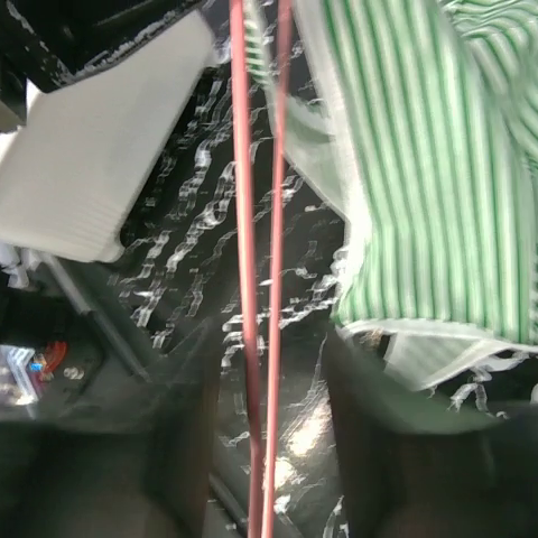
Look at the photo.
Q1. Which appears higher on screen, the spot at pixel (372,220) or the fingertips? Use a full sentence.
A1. The spot at pixel (372,220) is higher in the frame.

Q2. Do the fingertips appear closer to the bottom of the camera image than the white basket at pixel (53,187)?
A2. Yes.

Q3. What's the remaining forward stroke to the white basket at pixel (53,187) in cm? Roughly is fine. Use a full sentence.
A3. The white basket lies ahead of the gripper tips, along the gripper axis, by 24 cm.

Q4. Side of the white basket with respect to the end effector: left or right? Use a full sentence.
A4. To center on the white basket, the arm must translate left.

